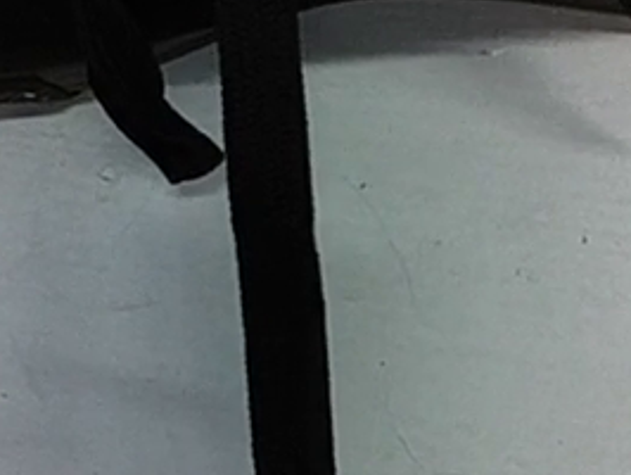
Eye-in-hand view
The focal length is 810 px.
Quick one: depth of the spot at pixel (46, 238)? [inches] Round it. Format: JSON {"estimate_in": 7}
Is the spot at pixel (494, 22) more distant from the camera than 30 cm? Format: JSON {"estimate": false}
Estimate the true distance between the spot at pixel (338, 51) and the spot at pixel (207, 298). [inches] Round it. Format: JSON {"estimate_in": 2}
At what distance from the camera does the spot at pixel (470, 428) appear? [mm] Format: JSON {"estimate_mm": 149}
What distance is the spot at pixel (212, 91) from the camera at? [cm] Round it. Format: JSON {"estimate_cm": 17}
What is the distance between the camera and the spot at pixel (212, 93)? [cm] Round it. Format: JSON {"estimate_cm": 17}
